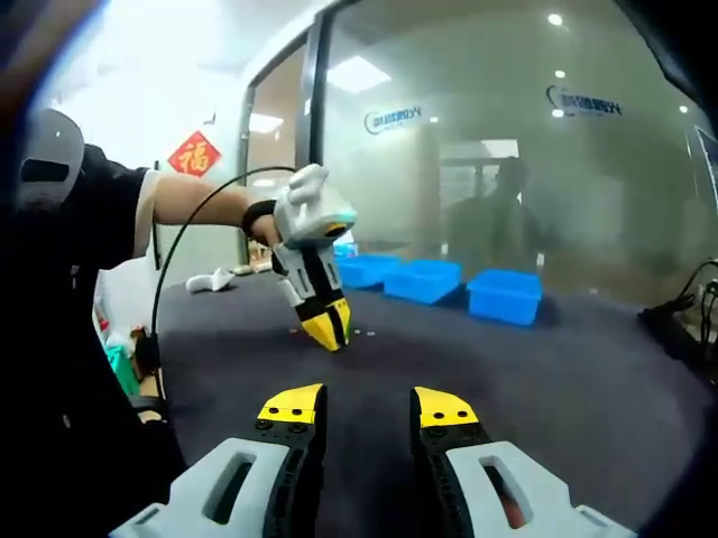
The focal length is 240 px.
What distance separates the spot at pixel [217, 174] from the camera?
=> 55 inches from the camera.
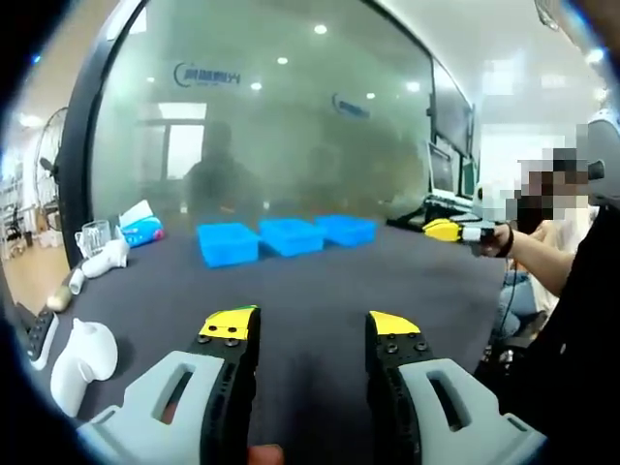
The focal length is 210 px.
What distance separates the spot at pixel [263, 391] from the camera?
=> 5 inches from the camera.
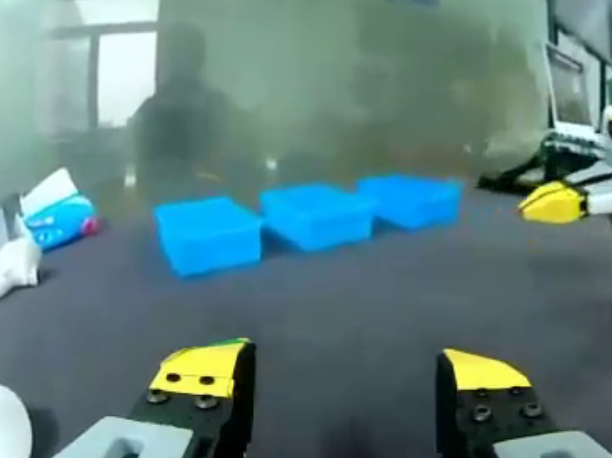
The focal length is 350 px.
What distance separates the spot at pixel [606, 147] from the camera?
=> 11 inches from the camera.
